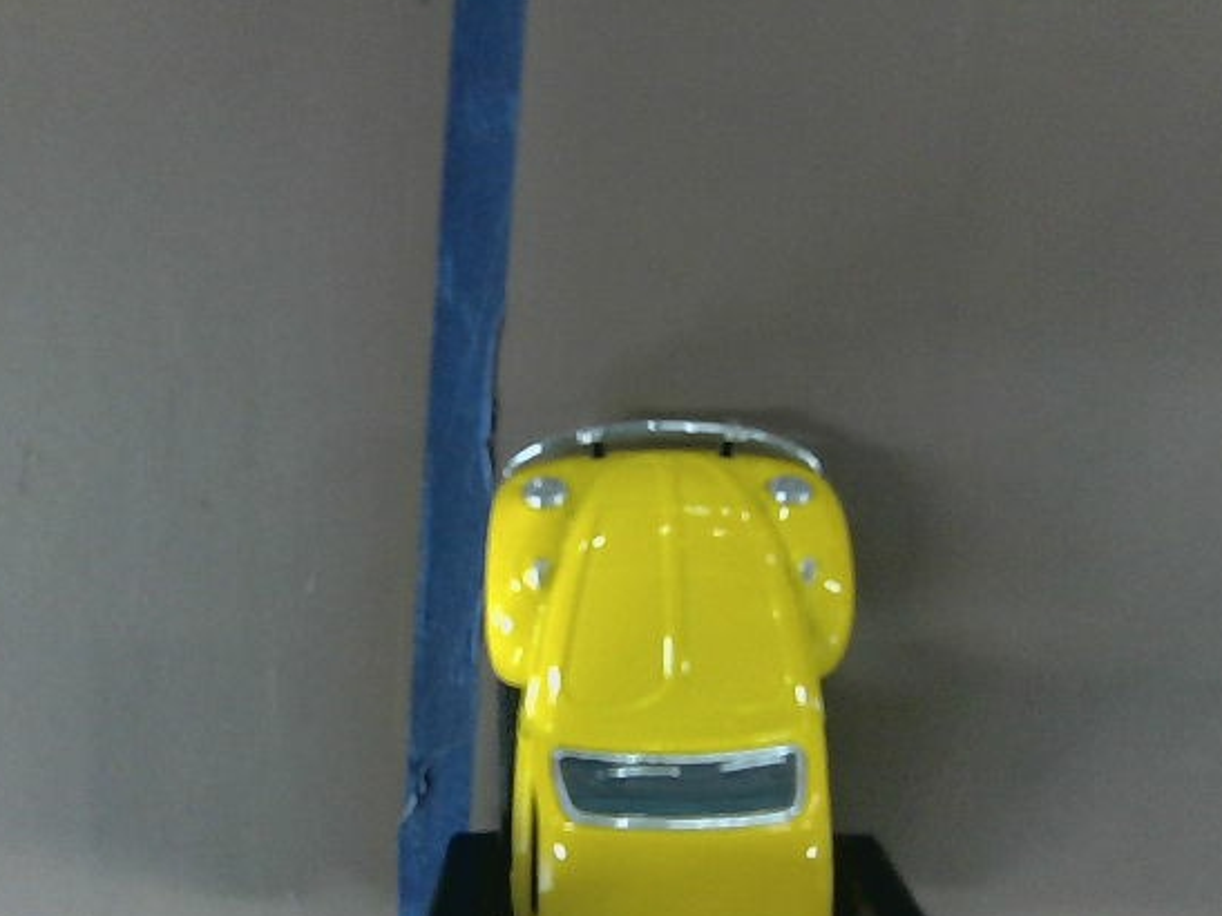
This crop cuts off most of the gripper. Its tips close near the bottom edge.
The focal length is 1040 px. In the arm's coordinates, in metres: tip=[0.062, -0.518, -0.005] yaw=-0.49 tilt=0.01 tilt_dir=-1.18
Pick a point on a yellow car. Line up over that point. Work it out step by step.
Yellow car: at (673, 573)
Spot straight below the gripper: (662, 893)
Error right in the picture ~ 0.000 m
Error up in the picture ~ 0.055 m
Picture right, in the arm's axes = (cos(yaw), sin(yaw)) = (cos(-0.49), sin(-0.49)) = (0.882, -0.471)
Picture up, in the arm's axes = (-sin(yaw), cos(yaw)) = (0.471, 0.882)
Move = error right * picture right + error up * picture up = 0.000 * (0.882, -0.471) + 0.055 * (0.471, 0.882) = (0.026, 0.049) m
Target = tip + move = (0.062, -0.518) + (0.026, 0.049) = (0.088, -0.469) m
Length of the move = sqrt(0.026**2 + 0.049**2) = 0.055 m
Already lined up (within 0.02 m)? 0.055 >= 0.02, so no
